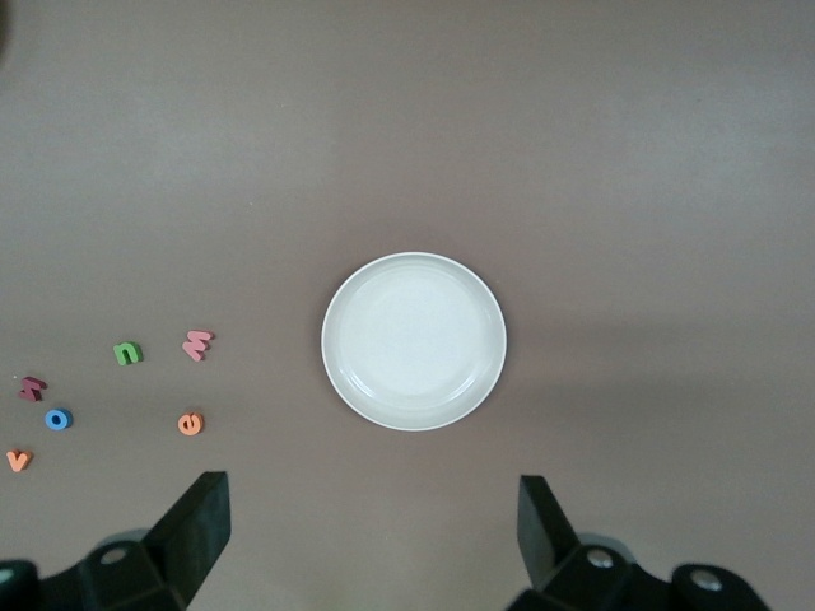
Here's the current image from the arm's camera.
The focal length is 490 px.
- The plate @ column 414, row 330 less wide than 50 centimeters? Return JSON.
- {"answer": true}
